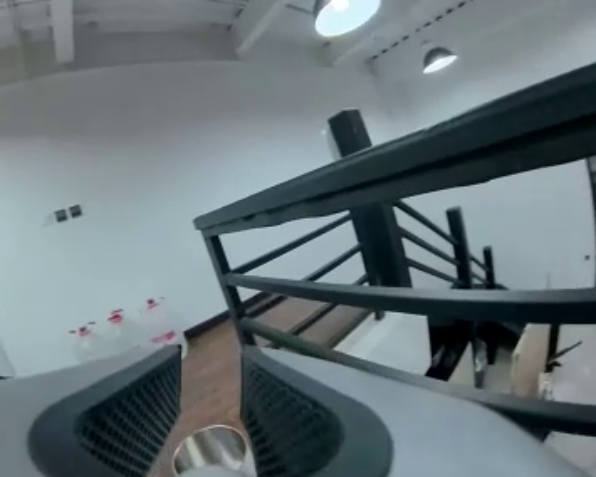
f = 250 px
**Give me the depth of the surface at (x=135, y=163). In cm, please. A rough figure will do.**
Approx. 178 cm

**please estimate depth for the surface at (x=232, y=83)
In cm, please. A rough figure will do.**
Approx. 246 cm

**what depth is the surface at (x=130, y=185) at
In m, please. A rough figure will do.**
Approx. 1.75 m

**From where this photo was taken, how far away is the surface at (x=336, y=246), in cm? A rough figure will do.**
Approx. 343 cm

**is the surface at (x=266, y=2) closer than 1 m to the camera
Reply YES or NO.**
NO

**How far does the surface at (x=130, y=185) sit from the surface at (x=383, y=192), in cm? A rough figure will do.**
Approx. 207 cm

